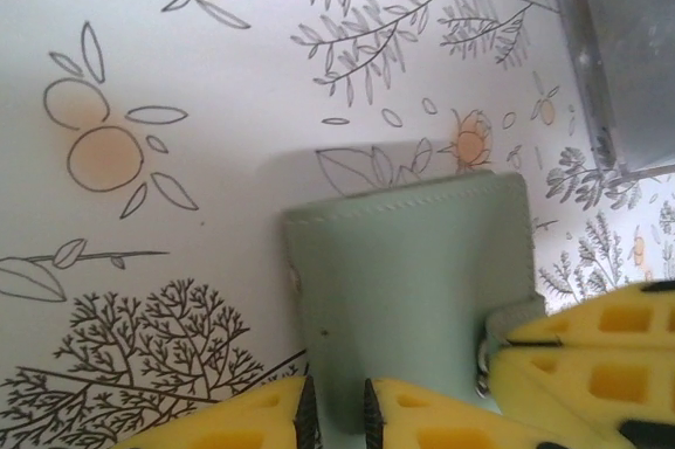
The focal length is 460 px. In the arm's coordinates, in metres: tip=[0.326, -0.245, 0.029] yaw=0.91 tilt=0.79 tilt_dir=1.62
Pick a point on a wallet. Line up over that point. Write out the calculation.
Wallet: pixel (404, 270)
Spot straight below the gripper: (328, 392)
Offset right in the image ≈ 0.017 m
Offset up in the image ≈ 0.026 m
Image right, in the arm's axes = (cos(yaw), sin(yaw)) = (cos(0.91), sin(0.91)) = (0.614, 0.790)
Image up, in the arm's axes = (-sin(yaw), cos(yaw)) = (-0.790, 0.614)
Move = offset right · image right + offset up · image up = 0.017 · (0.614, 0.790) + 0.026 · (-0.790, 0.614) = (-0.010, 0.029) m
Goal = tip + move = (0.326, -0.245) + (-0.010, 0.029) = (0.316, -0.216) m
Distance to move = √((-0.010)² + 0.029²) = 0.031 m
Already lined up (within 0.02 m)? 0.031 ≥ 0.02, so no
